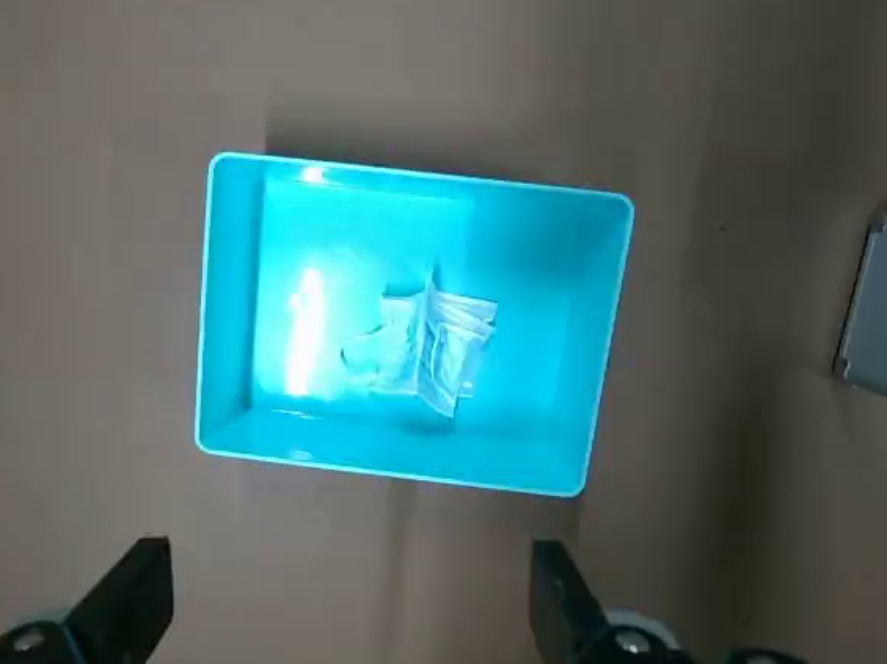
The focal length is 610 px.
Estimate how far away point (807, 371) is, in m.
0.57
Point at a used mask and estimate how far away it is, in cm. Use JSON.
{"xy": [424, 352], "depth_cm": 57.5}
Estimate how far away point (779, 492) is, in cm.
58.8
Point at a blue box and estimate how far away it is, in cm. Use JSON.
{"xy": [385, 456], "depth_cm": 53.1}
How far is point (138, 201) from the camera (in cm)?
57.0
